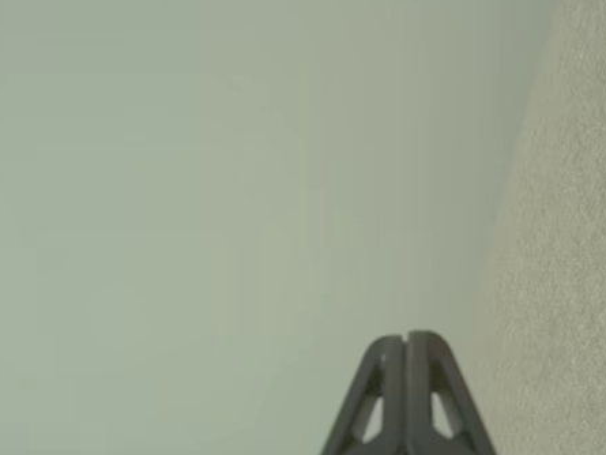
**Which has more distance from the camera: the spot at pixel x=72, y=169 or the spot at pixel x=391, y=308?**
spot at pixel x=391, y=308

**Estimate the distance between the camera and the spot at pixel x=411, y=203. (in cm) Just the number.**
83.2

**Camera-to-spot at pixel x=258, y=154 range? (in cm) Just the number.**
79.9

**Need depth of the spot at pixel x=539, y=326 from the camera. (in cm) Just the number.**
34.9

**What's the spatial distance between the spot at pixel x=411, y=203 and the spot at pixel x=120, y=239? (in cm) Just the number.**
36.4

**Depth to the spot at pixel x=120, y=239, please. (in cm) Just the number.**
86.5

